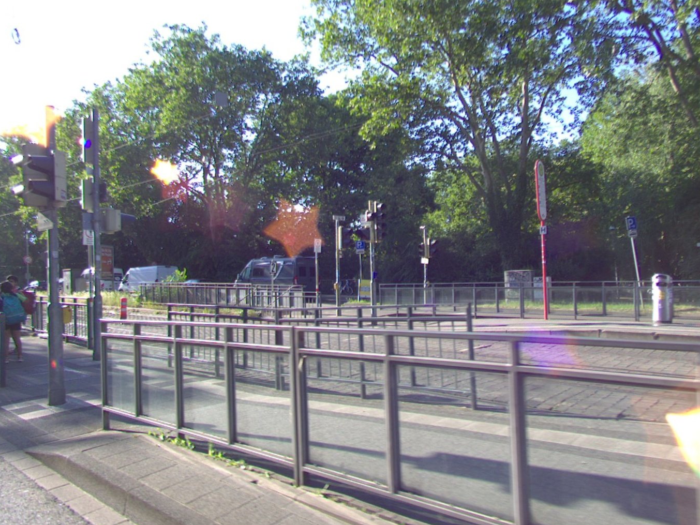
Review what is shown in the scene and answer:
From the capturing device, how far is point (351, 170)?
5144 centimetres

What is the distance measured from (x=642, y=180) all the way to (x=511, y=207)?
20.1 m

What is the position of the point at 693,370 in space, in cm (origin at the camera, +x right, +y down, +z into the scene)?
(516, 158, 771)

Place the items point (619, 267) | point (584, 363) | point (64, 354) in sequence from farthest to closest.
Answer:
point (619, 267) > point (64, 354) > point (584, 363)

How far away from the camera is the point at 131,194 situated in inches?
1479

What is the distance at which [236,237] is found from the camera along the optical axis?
146 feet

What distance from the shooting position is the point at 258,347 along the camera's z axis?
453 inches

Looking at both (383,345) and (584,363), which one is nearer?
(584,363)

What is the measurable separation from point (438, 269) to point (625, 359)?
21675mm

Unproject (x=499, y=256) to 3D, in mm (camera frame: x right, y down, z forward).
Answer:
(8006, -328, 27644)

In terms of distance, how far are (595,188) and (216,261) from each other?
29.3m

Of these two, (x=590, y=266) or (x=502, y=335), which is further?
(x=590, y=266)

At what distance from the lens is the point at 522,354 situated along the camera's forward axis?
9.76 m

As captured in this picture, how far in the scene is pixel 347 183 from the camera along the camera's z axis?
49.9m

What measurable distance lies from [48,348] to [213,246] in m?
33.3

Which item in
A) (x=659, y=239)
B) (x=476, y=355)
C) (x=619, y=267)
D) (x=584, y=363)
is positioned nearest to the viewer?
(x=584, y=363)

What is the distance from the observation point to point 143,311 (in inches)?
898

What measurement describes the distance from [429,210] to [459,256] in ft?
99.2

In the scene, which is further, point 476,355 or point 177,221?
point 177,221

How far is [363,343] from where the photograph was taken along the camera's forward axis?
1167 cm

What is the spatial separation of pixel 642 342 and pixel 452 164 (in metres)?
23.9

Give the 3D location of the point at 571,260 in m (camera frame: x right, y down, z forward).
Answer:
(11.96, -0.09, 27.78)

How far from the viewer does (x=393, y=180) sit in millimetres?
30522
